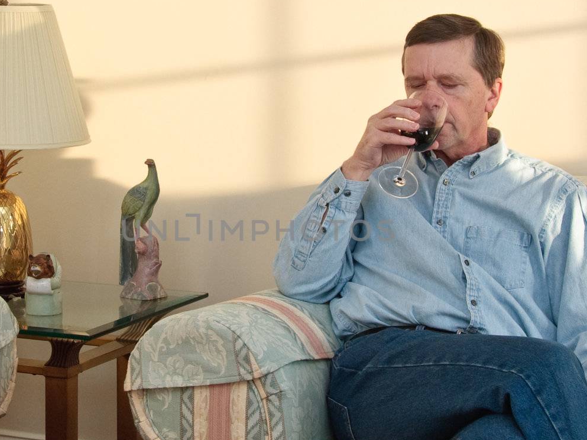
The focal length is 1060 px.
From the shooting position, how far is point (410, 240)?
1.92 metres

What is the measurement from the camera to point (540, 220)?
1878 millimetres

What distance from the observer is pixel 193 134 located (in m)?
2.64

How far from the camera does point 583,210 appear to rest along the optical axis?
1.88 meters

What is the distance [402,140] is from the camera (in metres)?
1.82

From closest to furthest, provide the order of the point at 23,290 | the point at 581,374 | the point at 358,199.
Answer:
the point at 581,374 → the point at 358,199 → the point at 23,290

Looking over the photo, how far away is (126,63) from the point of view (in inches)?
106

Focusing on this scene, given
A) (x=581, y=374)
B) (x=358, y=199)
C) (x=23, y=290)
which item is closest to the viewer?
(x=581, y=374)

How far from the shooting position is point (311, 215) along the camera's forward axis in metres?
1.92

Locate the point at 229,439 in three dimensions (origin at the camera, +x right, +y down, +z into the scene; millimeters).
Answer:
(-101, 348, 1682)

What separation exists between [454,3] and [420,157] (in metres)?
0.59

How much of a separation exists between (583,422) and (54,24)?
1.54 meters

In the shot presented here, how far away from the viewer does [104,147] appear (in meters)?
2.72

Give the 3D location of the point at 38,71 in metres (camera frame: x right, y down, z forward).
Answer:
(-0.57, -0.33, 2.38)

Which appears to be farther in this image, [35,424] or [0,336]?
[35,424]

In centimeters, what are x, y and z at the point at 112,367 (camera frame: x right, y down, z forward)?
(-47, 38, 274)

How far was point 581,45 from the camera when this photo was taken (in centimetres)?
236

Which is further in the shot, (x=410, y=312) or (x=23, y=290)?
(x=23, y=290)

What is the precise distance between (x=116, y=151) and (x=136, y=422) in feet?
3.55

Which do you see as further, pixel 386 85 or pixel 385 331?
pixel 386 85

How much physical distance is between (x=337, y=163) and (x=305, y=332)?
31.1 inches

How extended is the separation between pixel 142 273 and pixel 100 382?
0.49 m

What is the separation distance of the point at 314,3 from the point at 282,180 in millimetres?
427
